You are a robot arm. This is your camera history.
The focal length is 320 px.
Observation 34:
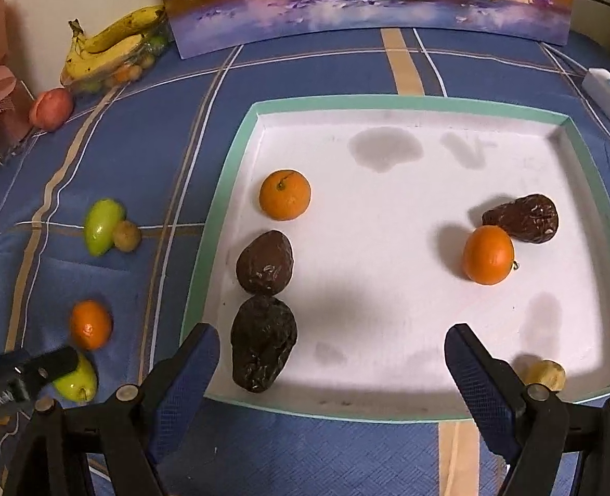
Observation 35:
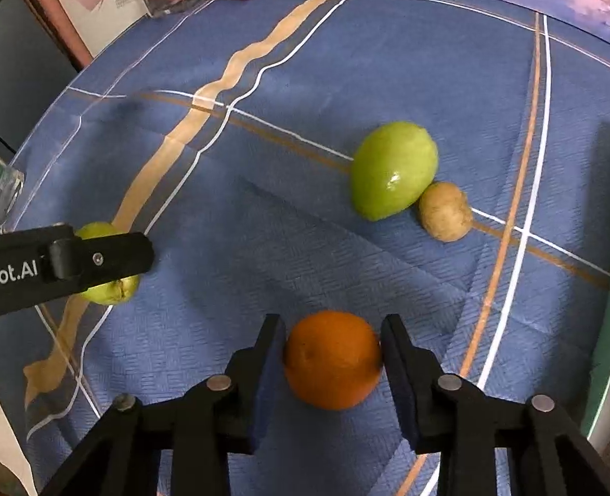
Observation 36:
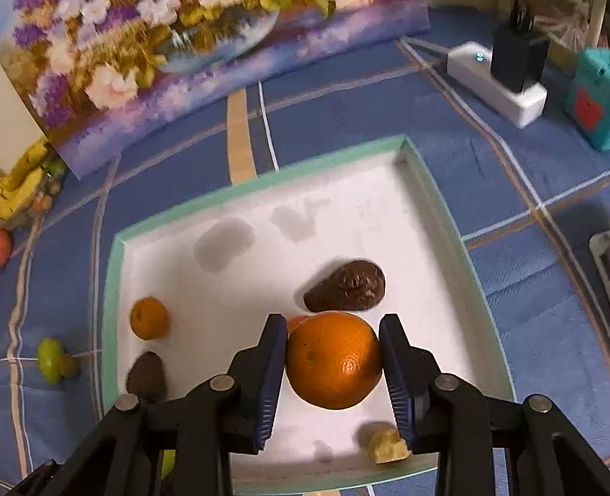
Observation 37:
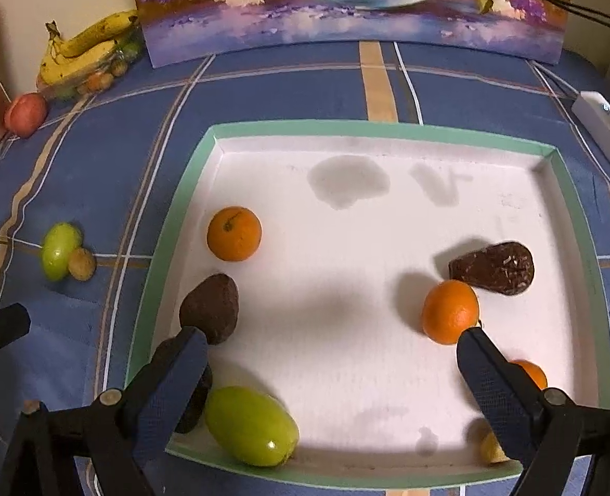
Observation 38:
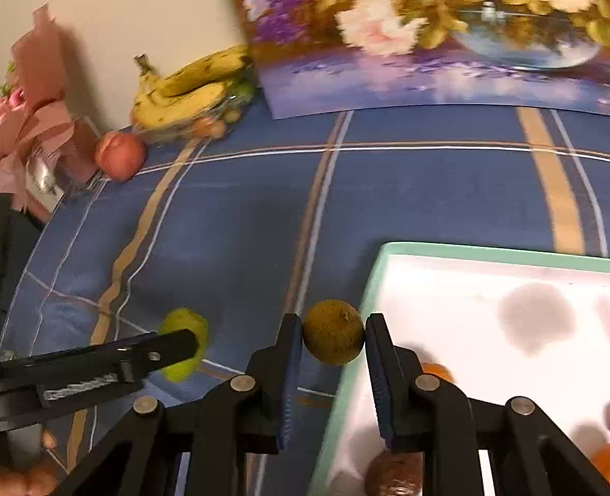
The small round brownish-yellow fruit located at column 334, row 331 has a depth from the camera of 12 cm.
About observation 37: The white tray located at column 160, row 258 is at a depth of 19 cm.
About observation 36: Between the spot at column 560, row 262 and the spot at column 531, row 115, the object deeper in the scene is the spot at column 531, row 115.
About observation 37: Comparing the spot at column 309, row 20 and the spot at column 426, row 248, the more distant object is the spot at column 309, row 20.
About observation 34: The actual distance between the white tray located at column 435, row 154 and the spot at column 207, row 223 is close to 18 cm.
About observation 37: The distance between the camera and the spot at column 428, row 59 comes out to 30 cm.
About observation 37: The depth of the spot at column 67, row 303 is 21 cm.
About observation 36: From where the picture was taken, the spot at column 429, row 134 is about 26 cm away.
